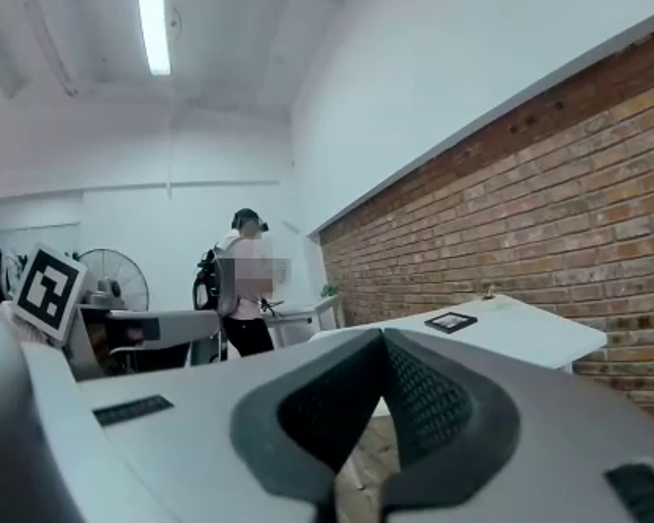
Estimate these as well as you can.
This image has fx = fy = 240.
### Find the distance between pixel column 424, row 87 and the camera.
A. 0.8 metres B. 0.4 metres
A

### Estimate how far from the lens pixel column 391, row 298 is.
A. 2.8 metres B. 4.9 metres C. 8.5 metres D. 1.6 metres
D

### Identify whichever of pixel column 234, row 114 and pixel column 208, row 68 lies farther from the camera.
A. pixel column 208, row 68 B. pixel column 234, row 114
B

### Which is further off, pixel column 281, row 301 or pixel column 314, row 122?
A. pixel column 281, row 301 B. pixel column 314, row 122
A

